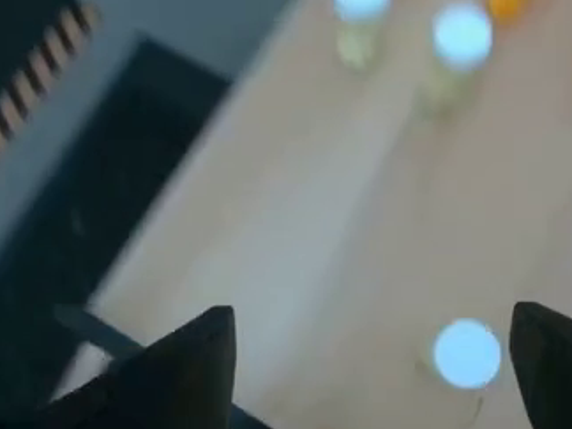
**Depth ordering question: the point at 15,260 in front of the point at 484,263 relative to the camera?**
nope

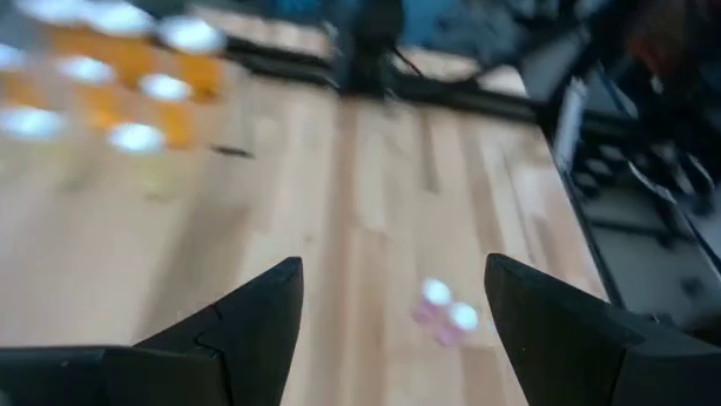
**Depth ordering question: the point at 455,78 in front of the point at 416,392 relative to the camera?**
nope

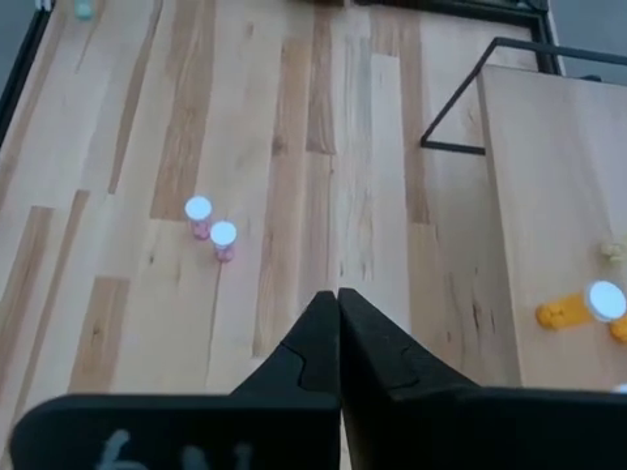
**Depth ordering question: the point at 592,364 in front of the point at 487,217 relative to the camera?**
yep

